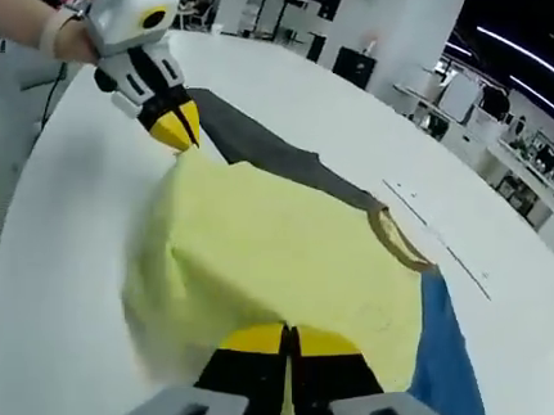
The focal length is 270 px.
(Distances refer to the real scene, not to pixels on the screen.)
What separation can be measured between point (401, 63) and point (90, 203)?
302.7 cm

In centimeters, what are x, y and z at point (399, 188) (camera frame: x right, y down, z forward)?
(22.4, -3.4, 46.4)

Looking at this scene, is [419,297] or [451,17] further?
[451,17]

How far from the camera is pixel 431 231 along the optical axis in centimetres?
38.5

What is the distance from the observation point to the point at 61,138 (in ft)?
0.96

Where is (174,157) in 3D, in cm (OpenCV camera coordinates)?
(-13.6, -6.5, 33.7)

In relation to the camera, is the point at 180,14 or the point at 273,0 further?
the point at 273,0

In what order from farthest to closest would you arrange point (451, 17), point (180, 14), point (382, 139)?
point (180, 14) → point (451, 17) → point (382, 139)

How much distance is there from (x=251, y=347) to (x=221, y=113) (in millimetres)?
460

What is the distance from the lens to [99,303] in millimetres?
168

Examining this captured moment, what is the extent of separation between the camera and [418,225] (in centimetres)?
38.8

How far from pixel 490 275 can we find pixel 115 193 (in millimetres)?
554

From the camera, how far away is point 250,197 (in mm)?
296

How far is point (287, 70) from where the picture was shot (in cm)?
100.0

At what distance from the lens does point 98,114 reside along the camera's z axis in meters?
0.36

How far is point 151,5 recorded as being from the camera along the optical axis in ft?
0.54

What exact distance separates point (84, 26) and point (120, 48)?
0.06 metres

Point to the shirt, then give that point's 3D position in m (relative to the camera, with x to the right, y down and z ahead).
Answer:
[271, 252], at (-0.005, 0.041, 0.244)
